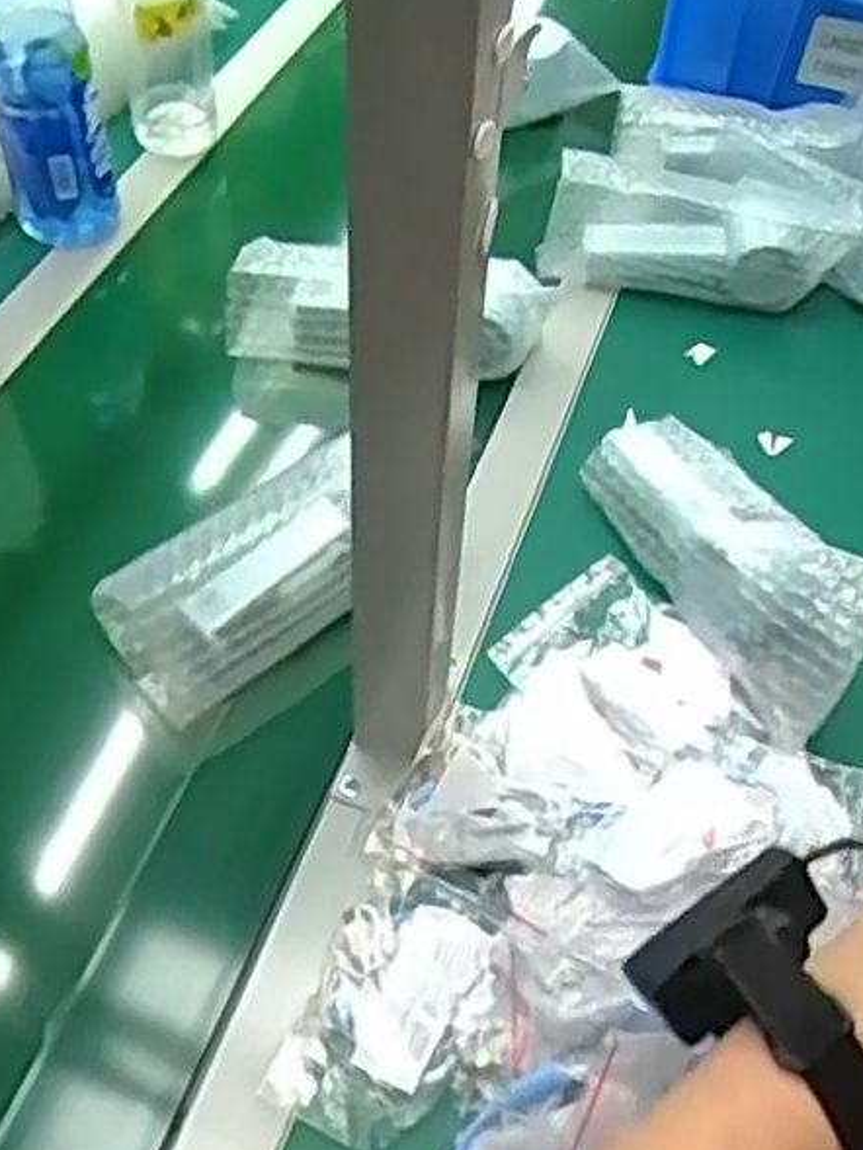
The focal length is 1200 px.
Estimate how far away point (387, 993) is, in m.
0.507
